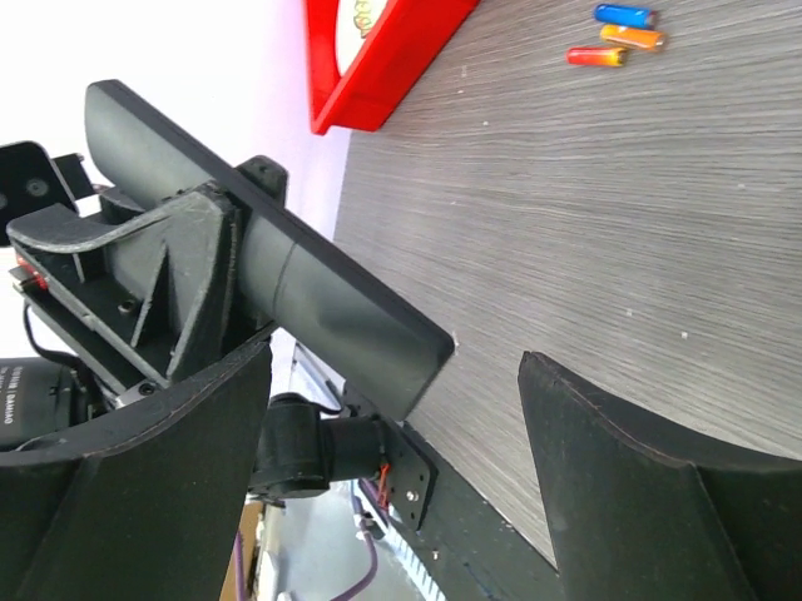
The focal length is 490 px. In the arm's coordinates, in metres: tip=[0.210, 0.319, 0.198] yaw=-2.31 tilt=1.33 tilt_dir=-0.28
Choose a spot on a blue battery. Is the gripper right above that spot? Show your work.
Blue battery: at (635, 18)
Going straight down, the gripper lands at: (393, 359)
Offset right in the picture ≈ -0.016 m, after correcting for the viewing angle (in raw pixels, the point is right of the landing spot)
Offset up in the picture ≈ 0.202 m
Picture right, in the arm's axes = (cos(yaw), sin(yaw)) = (cos(-2.31), sin(-2.31)) = (-0.674, -0.739)
Picture up, in the arm's axes = (-sin(yaw), cos(yaw)) = (0.739, -0.674)
Move = offset right · picture right + offset up · picture up = -0.016 · (-0.674, -0.739) + 0.202 · (0.739, -0.674) = (0.160, -0.124) m
Goal = tip + move = (0.210, 0.319) + (0.160, -0.124) = (0.370, 0.195) m
Distance to move = √(0.160² + (-0.124)²) = 0.202 m
Lined up (within 0.02 m)? 0.202 ≥ 0.02, so no
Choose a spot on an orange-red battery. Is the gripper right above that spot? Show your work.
Orange-red battery: at (583, 55)
Going straight down, the gripper lands at: (393, 359)
Offset right in the picture ≈ -0.053 m, after correcting for the viewing angle (in raw pixels, the point is right of the landing spot)
Offset up in the picture ≈ 0.202 m
Picture right, in the arm's axes = (cos(yaw), sin(yaw)) = (cos(-2.31), sin(-2.31)) = (-0.674, -0.739)
Picture up, in the arm's axes = (-sin(yaw), cos(yaw)) = (0.739, -0.674)
Move = offset right · picture right + offset up · picture up = -0.053 · (-0.674, -0.739) + 0.202 · (0.739, -0.674) = (0.185, -0.097) m
Goal = tip + move = (0.210, 0.319) + (0.185, -0.097) = (0.395, 0.222) m
Distance to move = √(0.185² + (-0.097)²) = 0.209 m
Lined up (within 0.02 m)? 0.209 ≥ 0.02, so no
